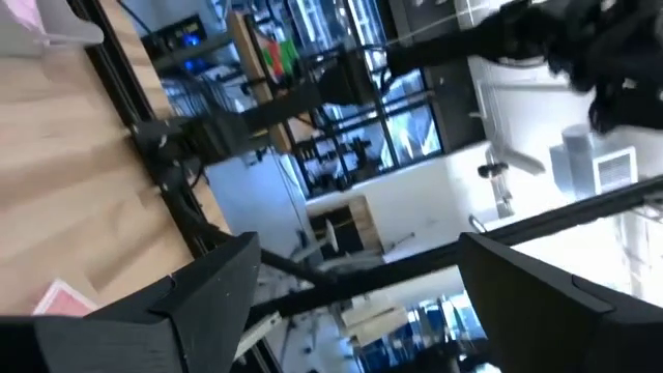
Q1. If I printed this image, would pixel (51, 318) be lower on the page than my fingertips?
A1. Yes.

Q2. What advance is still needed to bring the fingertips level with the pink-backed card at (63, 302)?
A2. 204 millimetres from the fingertips.

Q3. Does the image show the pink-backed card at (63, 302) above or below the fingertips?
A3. In the image, the pink-backed card at (63, 302) is below the fingertips.

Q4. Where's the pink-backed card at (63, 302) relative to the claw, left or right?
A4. From what I can see, left.

